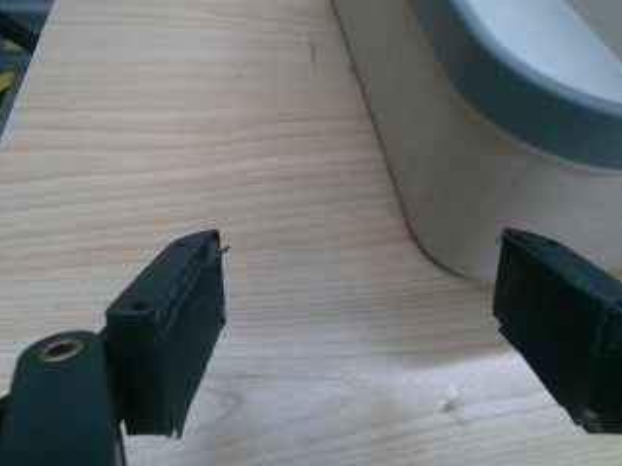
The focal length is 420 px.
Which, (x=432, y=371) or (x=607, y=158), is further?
(x=432, y=371)

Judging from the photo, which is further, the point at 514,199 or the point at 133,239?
the point at 133,239

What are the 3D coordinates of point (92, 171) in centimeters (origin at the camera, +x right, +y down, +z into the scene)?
(-9.5, -2.7, 18.4)

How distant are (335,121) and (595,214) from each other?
4.94 inches

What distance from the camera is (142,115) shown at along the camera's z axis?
20.7 centimetres

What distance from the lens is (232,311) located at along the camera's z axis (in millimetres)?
152

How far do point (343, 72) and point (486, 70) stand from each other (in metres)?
0.151

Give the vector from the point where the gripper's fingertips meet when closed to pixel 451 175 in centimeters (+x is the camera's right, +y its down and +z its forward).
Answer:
(3.4, -2.6, 2.0)

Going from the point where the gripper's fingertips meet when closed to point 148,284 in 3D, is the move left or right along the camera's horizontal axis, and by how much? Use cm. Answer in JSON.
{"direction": "left", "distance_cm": 4.0}

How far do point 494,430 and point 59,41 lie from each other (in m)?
0.282

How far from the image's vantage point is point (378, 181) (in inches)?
7.61

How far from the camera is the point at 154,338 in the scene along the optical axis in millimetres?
66

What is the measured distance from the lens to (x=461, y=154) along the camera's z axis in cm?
12.5

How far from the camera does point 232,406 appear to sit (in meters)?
0.134

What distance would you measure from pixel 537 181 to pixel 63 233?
0.550 feet

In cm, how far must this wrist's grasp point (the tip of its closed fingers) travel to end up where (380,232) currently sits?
6.6

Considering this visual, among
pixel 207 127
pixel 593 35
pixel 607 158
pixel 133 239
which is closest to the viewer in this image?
pixel 607 158

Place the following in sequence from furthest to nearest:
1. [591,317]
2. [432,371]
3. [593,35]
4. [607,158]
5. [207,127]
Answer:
[593,35], [207,127], [432,371], [607,158], [591,317]

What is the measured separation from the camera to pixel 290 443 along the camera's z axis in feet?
0.423

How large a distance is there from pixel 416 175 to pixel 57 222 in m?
0.142

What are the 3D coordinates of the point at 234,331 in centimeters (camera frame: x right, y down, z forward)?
(-2.7, 3.4, 14.8)

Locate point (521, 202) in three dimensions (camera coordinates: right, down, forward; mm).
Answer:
(62, -9, 123)

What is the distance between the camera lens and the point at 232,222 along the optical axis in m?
0.174

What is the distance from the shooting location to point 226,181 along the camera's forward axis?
0.187 metres

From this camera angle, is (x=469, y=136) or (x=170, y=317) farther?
(x=469, y=136)

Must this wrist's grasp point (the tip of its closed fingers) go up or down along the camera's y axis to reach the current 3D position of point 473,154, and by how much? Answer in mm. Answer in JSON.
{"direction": "up", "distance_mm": 30}

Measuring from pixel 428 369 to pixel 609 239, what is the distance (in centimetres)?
7.6
